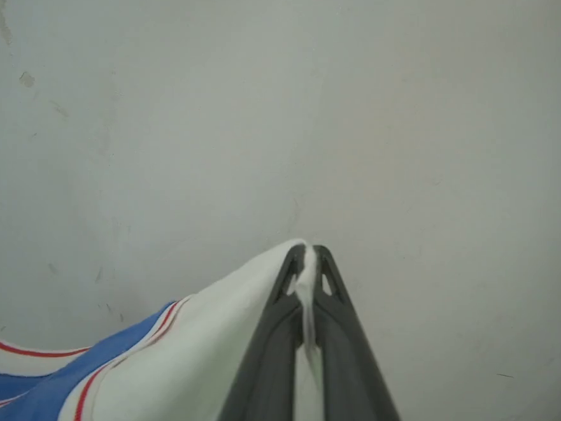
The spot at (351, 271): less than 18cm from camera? No
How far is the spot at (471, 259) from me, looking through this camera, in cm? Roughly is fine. Roughly 43cm
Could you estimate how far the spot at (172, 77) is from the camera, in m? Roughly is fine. Roughly 0.37m
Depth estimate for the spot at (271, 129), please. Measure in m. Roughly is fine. Roughly 0.38m
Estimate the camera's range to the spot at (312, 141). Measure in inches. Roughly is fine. Roughly 15in
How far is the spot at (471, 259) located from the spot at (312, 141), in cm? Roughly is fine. Roughly 28cm
